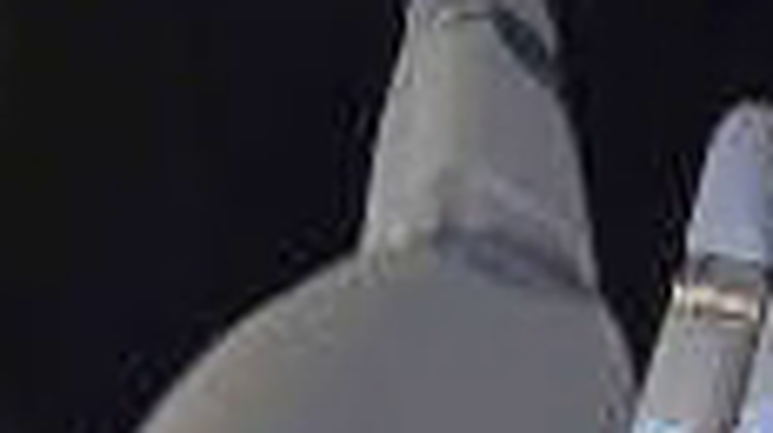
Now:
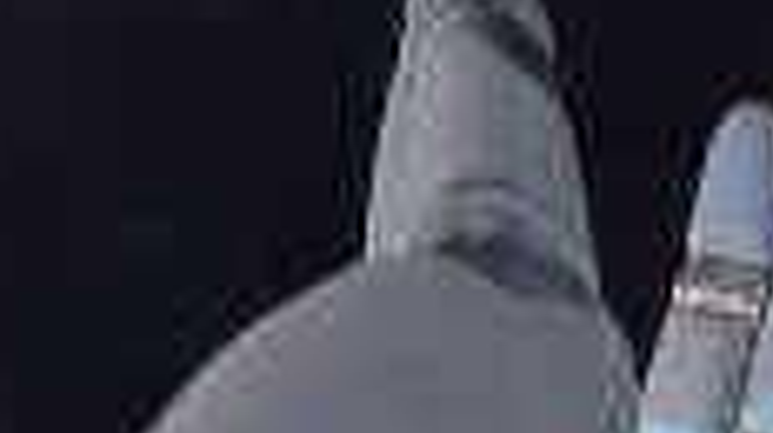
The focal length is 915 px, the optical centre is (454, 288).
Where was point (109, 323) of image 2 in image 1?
[117, 311]
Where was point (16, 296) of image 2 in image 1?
[22, 288]
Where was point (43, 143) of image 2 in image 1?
[46, 136]
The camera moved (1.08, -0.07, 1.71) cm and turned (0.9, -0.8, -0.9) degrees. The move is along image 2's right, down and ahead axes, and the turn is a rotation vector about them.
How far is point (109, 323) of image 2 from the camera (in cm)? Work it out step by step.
Same point in image 1: (117, 311)
Lens distortion: too large to triangulate
Depth by eye ≈ 71.4 cm
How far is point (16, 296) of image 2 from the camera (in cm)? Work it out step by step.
Same point in image 1: (22, 288)
Lens distortion: too large to triangulate
Depth by eye ≈ 76.7 cm
